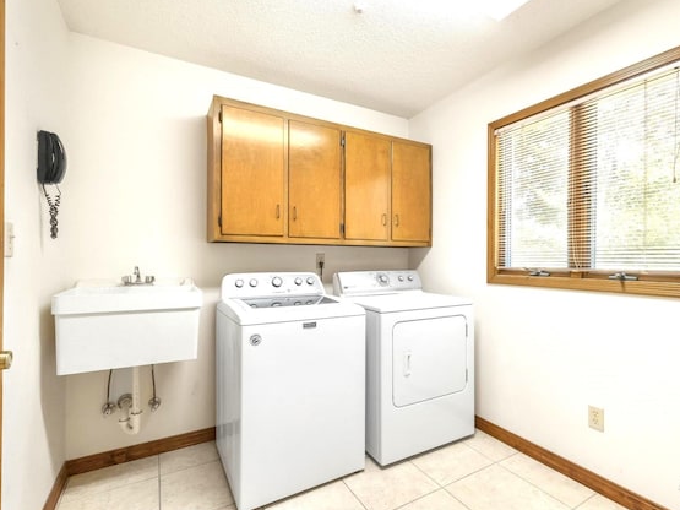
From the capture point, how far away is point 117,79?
2069 millimetres

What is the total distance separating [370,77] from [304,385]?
203 cm

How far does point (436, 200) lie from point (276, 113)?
4.56ft

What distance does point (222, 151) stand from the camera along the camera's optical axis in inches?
78.1

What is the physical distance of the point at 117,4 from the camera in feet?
5.73

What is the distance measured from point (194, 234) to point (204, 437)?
1.31 m

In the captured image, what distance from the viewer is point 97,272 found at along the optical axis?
6.59 ft

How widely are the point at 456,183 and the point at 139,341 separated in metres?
2.24

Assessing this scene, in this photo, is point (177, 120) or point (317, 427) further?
point (177, 120)

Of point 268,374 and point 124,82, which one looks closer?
point 268,374

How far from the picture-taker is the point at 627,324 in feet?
5.17

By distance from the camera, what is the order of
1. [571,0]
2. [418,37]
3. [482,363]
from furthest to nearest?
[482,363] > [418,37] > [571,0]

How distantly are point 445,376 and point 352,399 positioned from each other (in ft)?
2.10

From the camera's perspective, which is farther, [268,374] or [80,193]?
[80,193]

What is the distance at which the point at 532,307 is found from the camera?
200 centimetres

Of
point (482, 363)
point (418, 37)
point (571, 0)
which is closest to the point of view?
point (571, 0)

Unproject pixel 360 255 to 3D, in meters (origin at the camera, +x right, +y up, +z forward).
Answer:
(0.18, 0.00, 2.80)

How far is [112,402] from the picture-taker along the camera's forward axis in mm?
2021

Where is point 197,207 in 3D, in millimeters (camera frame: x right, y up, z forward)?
(-915, 305, 2244)

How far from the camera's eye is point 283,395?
1650mm

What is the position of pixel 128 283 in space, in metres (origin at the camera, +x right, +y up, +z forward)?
(-1.20, -0.16, 1.98)

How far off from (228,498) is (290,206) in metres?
1.60

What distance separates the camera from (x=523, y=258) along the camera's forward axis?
212 centimetres
